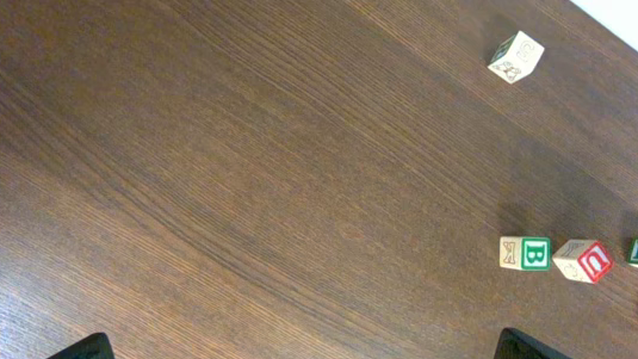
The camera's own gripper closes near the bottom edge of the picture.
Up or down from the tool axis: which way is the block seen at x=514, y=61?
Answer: up
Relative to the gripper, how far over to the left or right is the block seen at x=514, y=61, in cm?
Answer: right: 19.3 centimeters
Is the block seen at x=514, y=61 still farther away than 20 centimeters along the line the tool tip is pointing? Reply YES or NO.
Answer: YES
